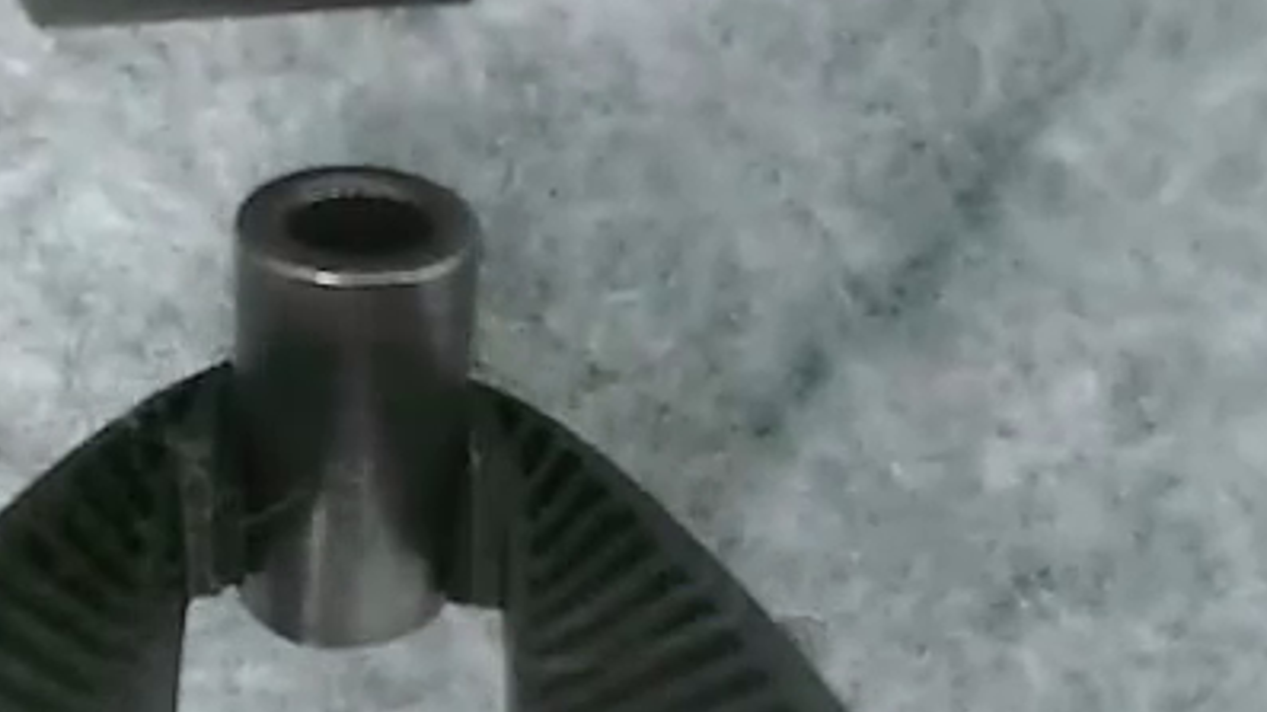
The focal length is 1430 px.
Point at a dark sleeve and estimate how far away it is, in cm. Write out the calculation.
Pixel: (349, 346)
Endpoints: (346, 647), (355, 168)
Size in the image = sqrt((355 - 346)^2 + (647 - 168)^2) = 479 px
True size: about 3.8 cm
Distance from the camera = focal length * true size / size in the image = 1430 * 3.8 / 479 = 11.3 cm
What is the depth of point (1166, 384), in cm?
13.1
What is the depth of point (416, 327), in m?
0.104
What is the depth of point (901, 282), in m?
0.128
